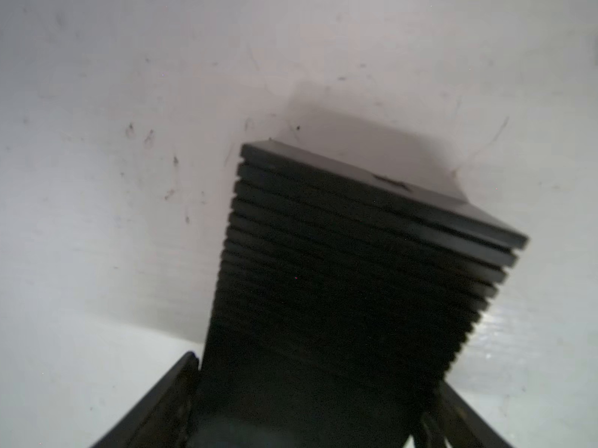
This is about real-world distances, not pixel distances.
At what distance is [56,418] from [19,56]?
0.535ft

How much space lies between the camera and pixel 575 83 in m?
0.065

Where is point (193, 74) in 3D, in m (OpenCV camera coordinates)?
(-0.034, -0.045, 0.080)

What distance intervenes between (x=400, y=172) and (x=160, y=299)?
0.339 ft

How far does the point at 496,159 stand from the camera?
2.86 inches

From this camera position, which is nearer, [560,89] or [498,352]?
[560,89]

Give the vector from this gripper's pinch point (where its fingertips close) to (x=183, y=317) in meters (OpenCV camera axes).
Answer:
(-0.047, -0.012, 0.011)

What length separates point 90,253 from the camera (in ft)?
0.341

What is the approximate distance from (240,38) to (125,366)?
138mm

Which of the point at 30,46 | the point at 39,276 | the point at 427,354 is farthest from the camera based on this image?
the point at 39,276

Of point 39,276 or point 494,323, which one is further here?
point 39,276

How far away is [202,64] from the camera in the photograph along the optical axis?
0.078 meters

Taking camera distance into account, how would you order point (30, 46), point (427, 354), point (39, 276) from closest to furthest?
point (427, 354) < point (30, 46) < point (39, 276)

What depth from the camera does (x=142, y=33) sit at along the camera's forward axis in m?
0.079

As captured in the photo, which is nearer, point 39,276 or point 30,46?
point 30,46

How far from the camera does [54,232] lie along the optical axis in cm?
10.4

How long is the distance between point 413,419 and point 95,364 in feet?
0.454

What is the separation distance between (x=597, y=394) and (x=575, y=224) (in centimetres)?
5.9

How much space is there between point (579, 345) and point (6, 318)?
235 millimetres

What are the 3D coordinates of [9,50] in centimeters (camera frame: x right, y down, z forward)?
(-10.2, -5.7, 8.7)

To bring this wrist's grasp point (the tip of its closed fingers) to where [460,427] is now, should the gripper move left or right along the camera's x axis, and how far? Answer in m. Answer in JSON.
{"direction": "right", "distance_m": 0.039}

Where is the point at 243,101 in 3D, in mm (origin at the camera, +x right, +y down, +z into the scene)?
(-18, -37, 79)

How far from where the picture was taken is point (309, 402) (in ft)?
0.245

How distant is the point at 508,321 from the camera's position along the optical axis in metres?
0.085

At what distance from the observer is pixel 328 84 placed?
0.244 ft

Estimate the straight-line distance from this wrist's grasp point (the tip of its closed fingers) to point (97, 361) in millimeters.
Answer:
98

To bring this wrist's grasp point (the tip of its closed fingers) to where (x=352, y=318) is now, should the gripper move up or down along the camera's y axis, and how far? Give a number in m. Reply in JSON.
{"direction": "up", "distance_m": 0.026}
